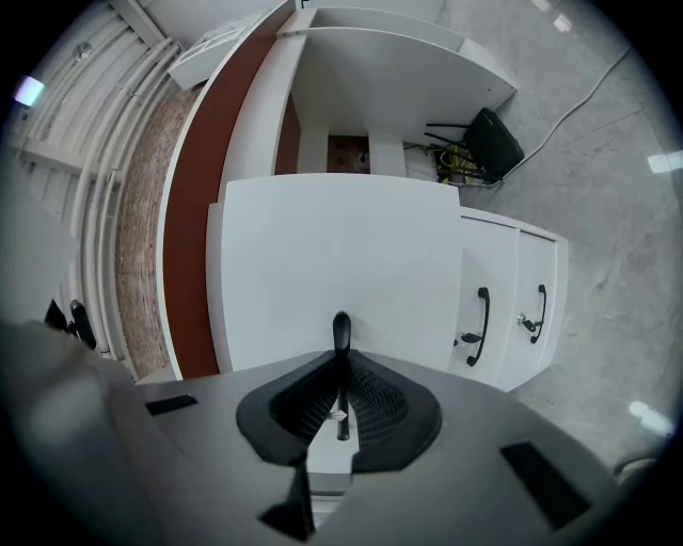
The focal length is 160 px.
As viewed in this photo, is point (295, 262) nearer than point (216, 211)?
Yes

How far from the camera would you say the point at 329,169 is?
669 millimetres

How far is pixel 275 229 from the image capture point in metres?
0.096

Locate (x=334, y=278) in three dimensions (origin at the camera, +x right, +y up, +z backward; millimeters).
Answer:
(-4, -4, -93)

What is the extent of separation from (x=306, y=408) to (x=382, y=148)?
2.561 ft

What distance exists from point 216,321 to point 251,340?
0.377ft

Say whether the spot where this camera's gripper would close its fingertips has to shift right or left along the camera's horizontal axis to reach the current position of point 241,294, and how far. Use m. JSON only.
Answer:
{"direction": "left", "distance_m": 0.058}

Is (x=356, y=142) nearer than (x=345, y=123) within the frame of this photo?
No

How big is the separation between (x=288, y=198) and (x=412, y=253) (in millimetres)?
84

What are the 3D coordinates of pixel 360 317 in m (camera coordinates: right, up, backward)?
(0.011, -0.027, -0.094)

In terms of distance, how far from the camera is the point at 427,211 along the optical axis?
91 millimetres

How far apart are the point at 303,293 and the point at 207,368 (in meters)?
0.188

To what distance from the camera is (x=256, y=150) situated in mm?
164

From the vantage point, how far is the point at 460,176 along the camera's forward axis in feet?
1.839

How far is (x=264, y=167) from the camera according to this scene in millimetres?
165

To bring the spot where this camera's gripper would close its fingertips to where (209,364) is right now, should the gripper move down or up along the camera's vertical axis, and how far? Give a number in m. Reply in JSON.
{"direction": "down", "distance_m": 0.064}

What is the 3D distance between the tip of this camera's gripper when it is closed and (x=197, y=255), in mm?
180

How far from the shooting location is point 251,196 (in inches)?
4.36

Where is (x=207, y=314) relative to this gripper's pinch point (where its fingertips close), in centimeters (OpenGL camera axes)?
(-15.9, 0.0, -5.5)

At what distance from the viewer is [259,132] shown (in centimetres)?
16.4

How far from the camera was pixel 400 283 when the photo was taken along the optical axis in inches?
3.65

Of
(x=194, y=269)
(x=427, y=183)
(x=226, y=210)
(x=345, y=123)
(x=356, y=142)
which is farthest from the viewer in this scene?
(x=356, y=142)

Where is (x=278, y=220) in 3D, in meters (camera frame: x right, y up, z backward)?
(-0.041, 0.033, -0.096)

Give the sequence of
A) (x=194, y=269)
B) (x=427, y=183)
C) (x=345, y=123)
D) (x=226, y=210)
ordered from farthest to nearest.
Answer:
(x=345, y=123) → (x=194, y=269) → (x=226, y=210) → (x=427, y=183)

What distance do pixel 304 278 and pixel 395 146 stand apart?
749 mm

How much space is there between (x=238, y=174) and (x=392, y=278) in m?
0.214
